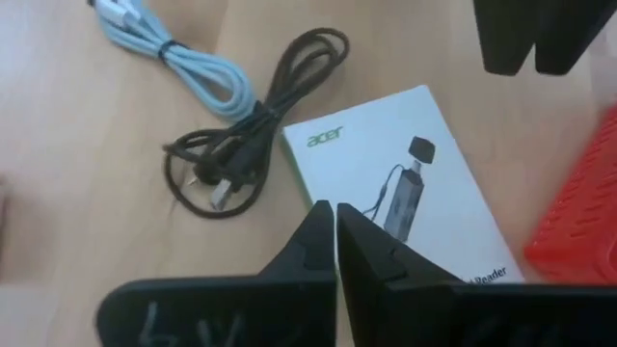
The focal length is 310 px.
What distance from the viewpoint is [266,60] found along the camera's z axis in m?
0.190

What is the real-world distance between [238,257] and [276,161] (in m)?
0.055

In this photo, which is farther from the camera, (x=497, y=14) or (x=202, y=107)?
(x=202, y=107)

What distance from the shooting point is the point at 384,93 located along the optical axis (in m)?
0.191

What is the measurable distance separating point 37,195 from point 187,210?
0.076m

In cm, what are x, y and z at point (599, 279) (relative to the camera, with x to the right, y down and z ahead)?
(12.3, 4.5, 13.2)

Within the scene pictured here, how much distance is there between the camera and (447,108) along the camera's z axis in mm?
192

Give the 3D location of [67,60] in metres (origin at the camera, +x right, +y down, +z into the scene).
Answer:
(-0.138, -0.065, 0.179)

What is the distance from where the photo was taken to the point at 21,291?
14.8 cm

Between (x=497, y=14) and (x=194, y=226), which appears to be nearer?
(x=497, y=14)

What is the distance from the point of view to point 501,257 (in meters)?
0.160

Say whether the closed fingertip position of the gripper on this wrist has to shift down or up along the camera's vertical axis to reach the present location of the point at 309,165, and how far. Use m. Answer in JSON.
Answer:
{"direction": "up", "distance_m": 0.022}

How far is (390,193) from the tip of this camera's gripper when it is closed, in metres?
0.057

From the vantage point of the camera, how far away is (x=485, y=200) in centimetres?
17.9

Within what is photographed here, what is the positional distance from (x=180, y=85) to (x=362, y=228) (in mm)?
146

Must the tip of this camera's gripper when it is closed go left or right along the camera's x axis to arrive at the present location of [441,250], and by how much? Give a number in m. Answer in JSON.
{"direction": "right", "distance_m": 0.056}

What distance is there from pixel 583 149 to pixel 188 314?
9.65 inches

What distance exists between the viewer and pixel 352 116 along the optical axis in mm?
163

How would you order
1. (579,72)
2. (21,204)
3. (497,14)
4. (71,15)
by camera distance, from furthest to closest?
1. (579,72)
2. (71,15)
3. (21,204)
4. (497,14)

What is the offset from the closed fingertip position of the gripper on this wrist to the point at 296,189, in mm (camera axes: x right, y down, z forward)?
(-17, -10, 62)

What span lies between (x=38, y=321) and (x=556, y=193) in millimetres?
281

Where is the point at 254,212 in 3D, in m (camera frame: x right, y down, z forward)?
(-0.028, 0.021, 0.167)

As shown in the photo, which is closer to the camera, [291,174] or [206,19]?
[291,174]

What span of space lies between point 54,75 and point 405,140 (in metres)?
0.198

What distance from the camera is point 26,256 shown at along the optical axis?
0.152m

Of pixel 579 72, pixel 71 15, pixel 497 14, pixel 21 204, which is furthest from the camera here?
pixel 579 72

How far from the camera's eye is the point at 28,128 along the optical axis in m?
0.168
